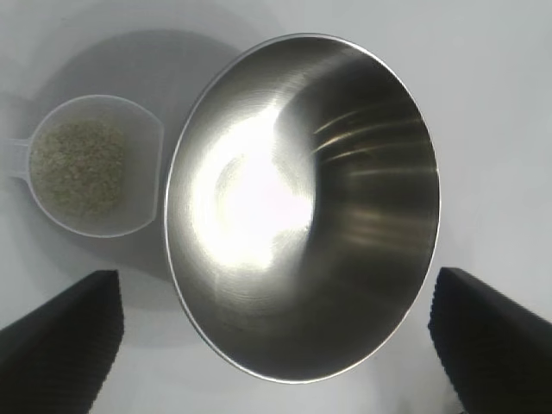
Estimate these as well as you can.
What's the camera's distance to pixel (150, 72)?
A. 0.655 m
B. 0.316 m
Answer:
B
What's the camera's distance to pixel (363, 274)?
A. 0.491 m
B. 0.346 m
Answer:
B
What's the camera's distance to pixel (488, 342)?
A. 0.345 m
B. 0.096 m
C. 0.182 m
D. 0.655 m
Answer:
B
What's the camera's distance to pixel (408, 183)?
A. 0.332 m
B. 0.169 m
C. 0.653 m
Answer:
A
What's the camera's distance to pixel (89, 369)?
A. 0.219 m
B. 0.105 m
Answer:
B
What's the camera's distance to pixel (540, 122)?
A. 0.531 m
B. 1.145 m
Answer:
A
